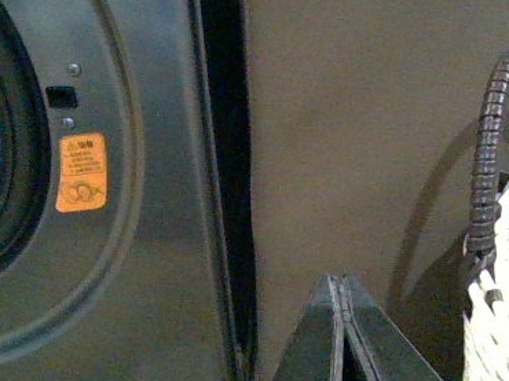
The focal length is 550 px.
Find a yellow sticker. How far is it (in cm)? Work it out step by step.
Location: (80, 173)
Opposite edges: (59, 172), (107, 172)
Span in the image = 107 - 59 = 48 px
Actual span ≈ 3.4 cm
Depth = focal length * actual span / span in the image = 550 * 3.4 / 48 = 39.0 cm
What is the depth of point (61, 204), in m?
0.392
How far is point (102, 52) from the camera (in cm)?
33.1
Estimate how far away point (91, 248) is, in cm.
41.0
